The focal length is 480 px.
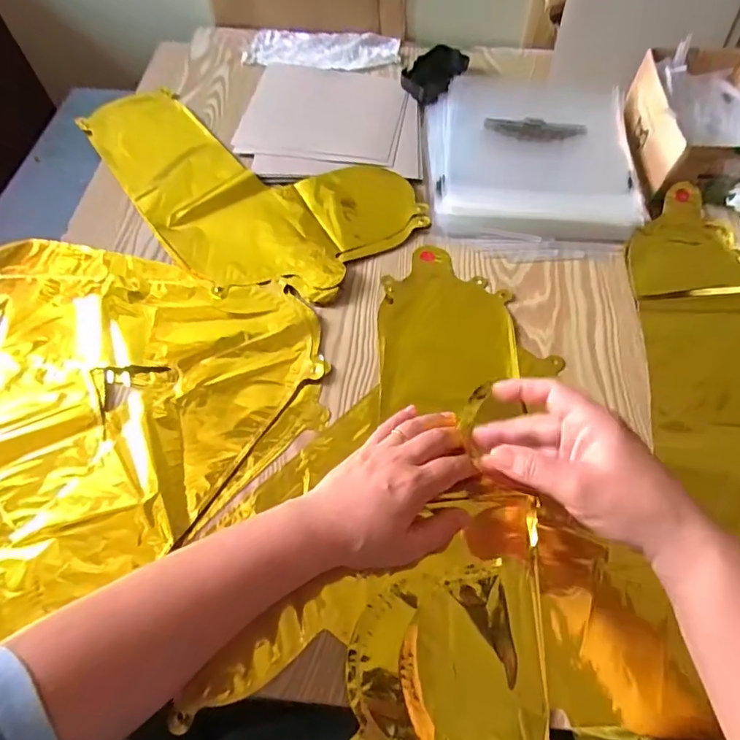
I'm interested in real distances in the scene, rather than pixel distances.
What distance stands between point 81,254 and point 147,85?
1.064ft

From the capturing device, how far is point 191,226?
0.53m

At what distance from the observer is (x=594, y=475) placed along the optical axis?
27.6cm

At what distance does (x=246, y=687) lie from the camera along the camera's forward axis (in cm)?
32.4

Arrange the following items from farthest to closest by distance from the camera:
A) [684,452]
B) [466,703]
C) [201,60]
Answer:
[201,60] → [684,452] → [466,703]

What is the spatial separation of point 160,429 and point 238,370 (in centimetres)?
8.1

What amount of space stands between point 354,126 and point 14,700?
2.038 feet

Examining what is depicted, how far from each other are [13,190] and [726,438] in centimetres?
81.1

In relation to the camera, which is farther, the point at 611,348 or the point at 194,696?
the point at 611,348

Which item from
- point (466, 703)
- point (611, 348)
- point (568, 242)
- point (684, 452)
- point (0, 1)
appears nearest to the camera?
point (466, 703)

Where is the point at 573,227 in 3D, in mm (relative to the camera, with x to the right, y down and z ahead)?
(218, -153, 521)

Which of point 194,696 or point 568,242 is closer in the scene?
point 194,696

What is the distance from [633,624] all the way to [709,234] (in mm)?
400

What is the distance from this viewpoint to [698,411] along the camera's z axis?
0.41 m

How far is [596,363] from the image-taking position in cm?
44.4

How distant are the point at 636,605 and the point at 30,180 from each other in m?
0.81

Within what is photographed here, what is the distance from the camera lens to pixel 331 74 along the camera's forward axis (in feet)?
2.19

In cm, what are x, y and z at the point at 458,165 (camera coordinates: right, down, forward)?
(10.3, -23.9, 56.5)

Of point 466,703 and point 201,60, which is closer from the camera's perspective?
point 466,703

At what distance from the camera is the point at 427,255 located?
51.1 centimetres

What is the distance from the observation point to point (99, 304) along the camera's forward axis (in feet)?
1.55

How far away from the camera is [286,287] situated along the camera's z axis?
0.48 meters

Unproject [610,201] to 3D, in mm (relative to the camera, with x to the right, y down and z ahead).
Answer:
(261, -184, 527)
